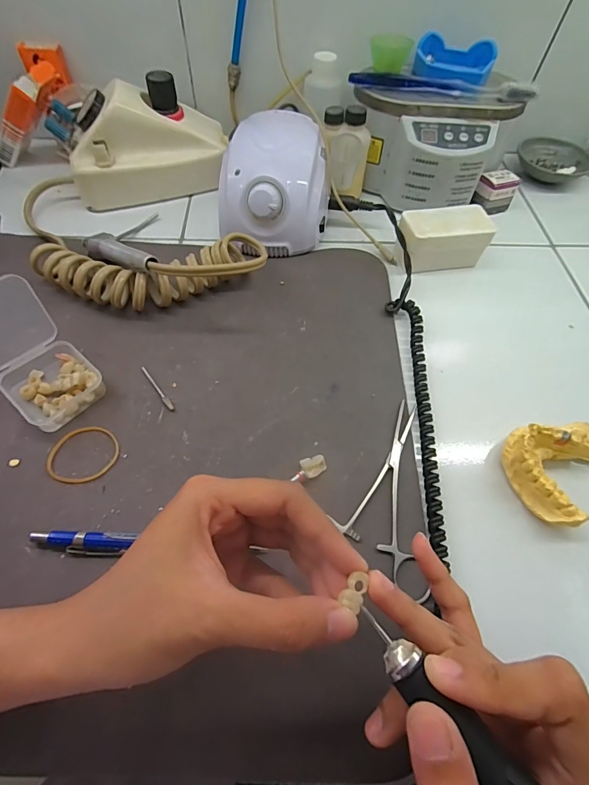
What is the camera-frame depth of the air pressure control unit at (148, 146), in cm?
40.2
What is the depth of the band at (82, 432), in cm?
26.1
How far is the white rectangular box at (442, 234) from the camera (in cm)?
37.1
